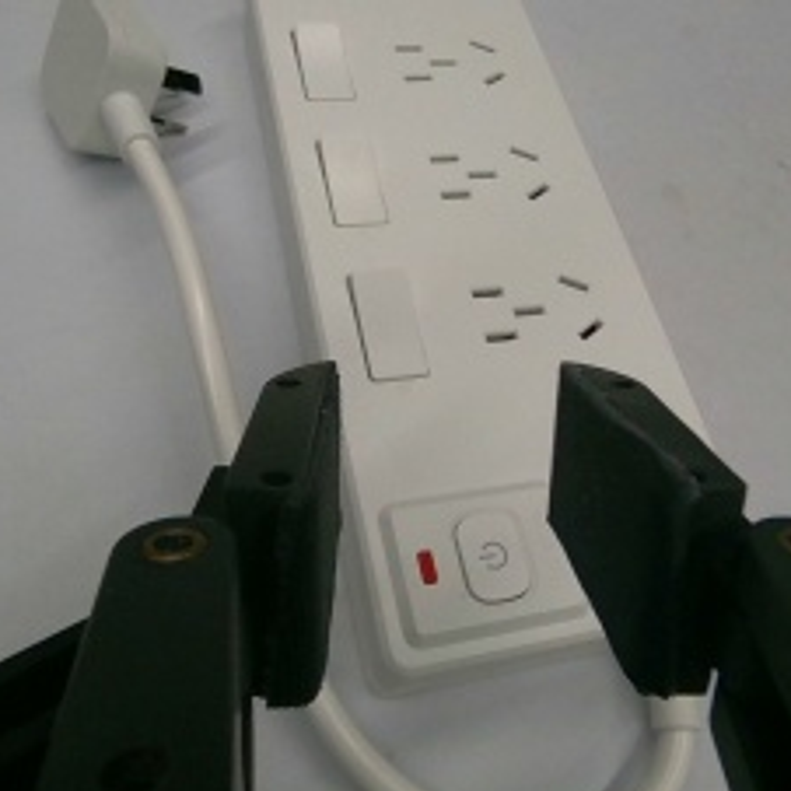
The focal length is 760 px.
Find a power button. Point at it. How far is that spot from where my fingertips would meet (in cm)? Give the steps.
Where the fingertips would meet: pixel (463, 434), depth ~ 11.2 cm
Power button: pixel (495, 565), depth ~ 14.9 cm
Ahead = object depth - fingertip depth = 14.9 - 11.2 = 3.7 cm
Right of the fingertips ~ 1.0 cm
Down from the fingertips ~ 2.6 cm
Distance = sqrt(ahead**2 + right**2 + down**2) = sqrt(3.7**2 + 1.0**2 + 2.6**2) = 4.6 cm
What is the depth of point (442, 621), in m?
0.144
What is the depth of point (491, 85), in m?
0.215
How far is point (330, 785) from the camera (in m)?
0.153
